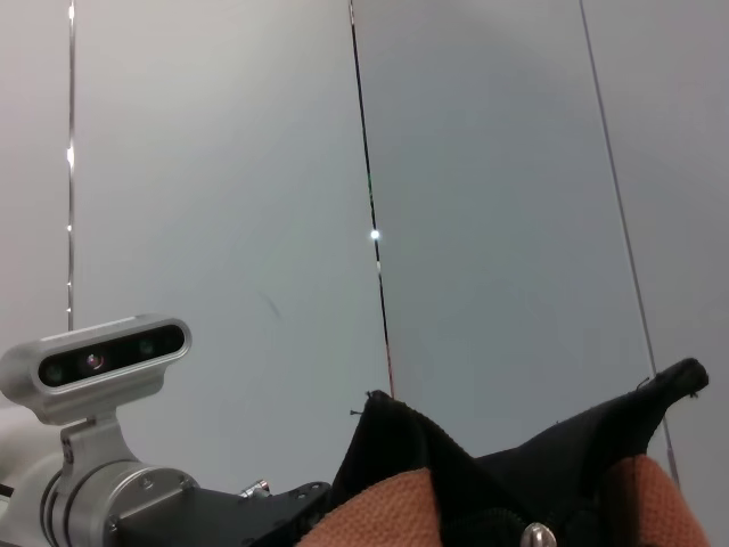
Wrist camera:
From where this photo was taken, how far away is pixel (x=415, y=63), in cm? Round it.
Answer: About 89 cm
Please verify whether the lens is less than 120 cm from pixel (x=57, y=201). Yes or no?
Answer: Yes
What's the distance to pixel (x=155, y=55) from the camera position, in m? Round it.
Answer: About 0.85 m
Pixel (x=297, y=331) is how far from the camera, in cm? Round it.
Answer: About 85 cm
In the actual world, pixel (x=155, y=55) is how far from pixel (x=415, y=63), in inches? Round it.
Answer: About 13 in
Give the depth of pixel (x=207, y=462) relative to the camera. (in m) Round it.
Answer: About 0.77 m
